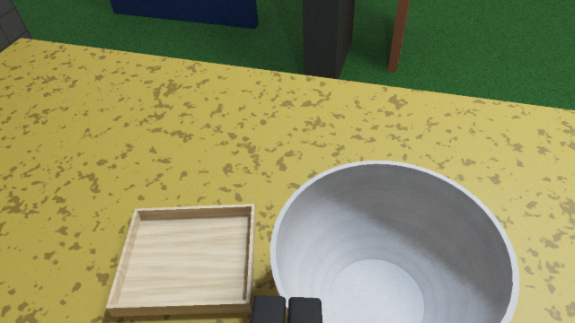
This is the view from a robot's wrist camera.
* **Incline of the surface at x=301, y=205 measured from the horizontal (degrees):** 85 deg
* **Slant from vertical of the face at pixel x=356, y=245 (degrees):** 49 deg
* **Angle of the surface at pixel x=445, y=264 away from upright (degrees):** 41 deg
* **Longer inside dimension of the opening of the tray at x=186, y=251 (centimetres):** 6.7 centimeters
